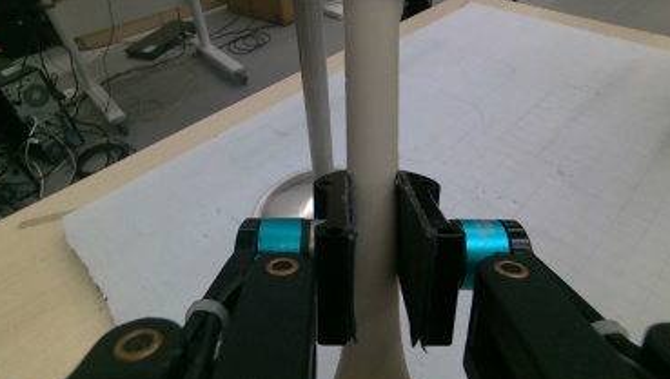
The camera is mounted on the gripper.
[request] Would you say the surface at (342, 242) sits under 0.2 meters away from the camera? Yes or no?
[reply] Yes.
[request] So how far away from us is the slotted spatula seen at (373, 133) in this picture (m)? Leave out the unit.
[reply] 0.090
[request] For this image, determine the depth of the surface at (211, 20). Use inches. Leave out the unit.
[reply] 95.8
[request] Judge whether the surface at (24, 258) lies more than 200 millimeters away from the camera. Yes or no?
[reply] Yes.
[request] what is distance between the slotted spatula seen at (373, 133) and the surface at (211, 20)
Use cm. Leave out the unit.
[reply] 267.9
